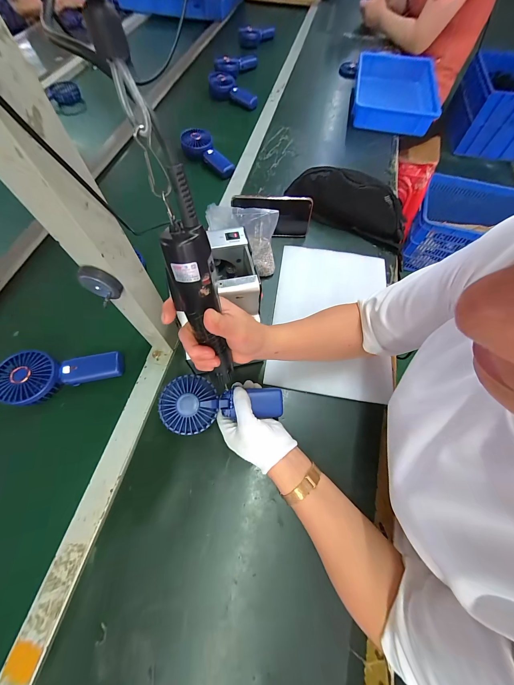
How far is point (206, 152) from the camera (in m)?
0.661
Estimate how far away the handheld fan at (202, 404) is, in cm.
37.6
